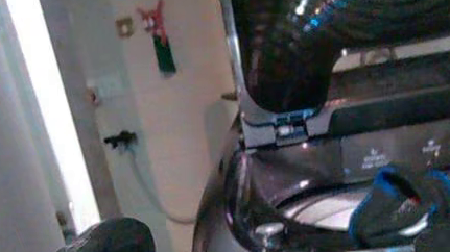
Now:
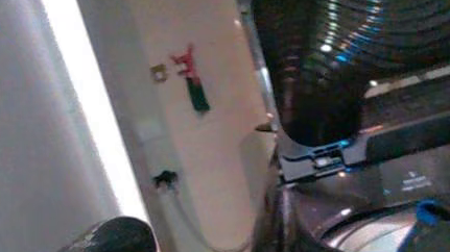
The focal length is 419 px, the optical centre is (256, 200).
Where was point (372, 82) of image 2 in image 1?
[343, 51]
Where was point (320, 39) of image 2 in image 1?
out of view
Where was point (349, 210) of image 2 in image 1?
[307, 183]
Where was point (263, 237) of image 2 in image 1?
[213, 198]
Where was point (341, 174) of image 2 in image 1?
[303, 145]
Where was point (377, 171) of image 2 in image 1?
[339, 145]
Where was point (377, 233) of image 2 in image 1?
[333, 208]
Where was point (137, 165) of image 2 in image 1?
[77, 99]
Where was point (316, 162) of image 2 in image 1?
[279, 130]
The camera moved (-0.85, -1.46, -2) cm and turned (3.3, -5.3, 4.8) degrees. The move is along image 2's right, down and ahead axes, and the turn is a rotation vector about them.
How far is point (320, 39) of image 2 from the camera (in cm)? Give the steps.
Match in image 1: out of view, so can't triangulate
Depth by eye ≈ 59.2 cm
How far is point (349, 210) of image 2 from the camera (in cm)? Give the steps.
Match in image 1: (307, 183)
Lens distortion: small
Without the rotation = (307, 183) rotated by (-3.3, 5.3, -4.8) degrees = (346, 201)
Parallax in y = 201 − 210 = -9 px, too small to triangulate
Depth by eye ≈ 64.4 cm
